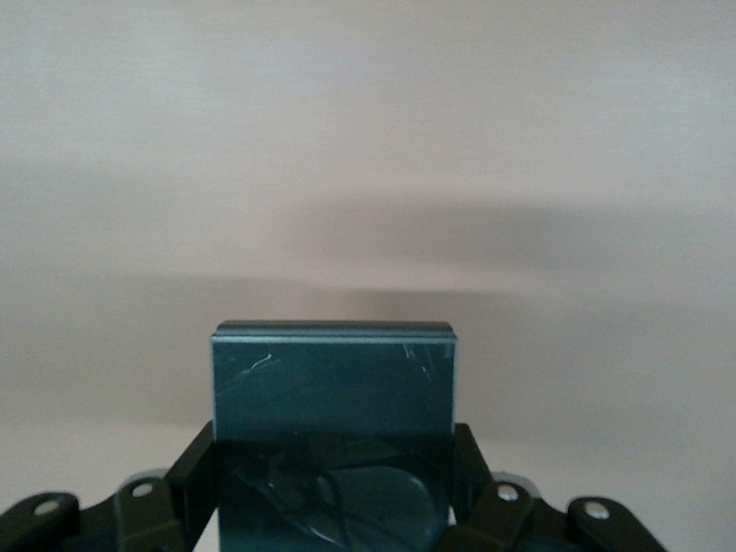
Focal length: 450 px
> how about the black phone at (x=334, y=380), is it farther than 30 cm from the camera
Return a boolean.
False
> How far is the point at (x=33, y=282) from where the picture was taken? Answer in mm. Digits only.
223
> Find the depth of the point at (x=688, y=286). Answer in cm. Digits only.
23.0
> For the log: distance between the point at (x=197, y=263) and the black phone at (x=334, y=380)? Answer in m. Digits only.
0.123
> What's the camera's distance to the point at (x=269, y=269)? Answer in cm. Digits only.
22.3
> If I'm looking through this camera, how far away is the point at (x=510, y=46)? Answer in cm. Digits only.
19.7
